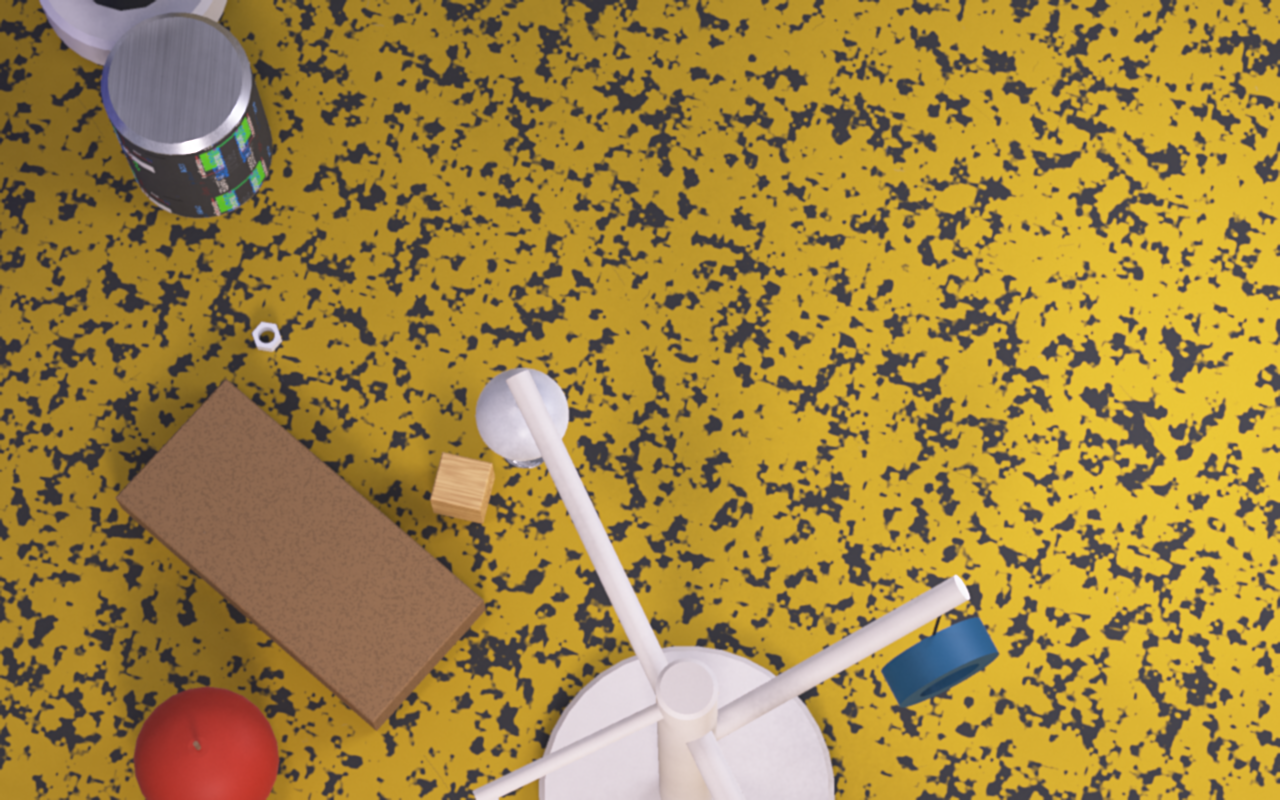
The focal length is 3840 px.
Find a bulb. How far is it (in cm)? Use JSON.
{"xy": [509, 420], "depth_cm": 175.8}
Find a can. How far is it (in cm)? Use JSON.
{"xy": [188, 114], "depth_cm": 187.6}
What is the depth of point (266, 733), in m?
1.86
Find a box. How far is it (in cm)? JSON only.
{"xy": [301, 554], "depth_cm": 190.5}
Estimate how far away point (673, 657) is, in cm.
190.0
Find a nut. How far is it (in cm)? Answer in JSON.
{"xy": [267, 328], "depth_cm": 195.8}
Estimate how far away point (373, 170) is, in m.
1.98
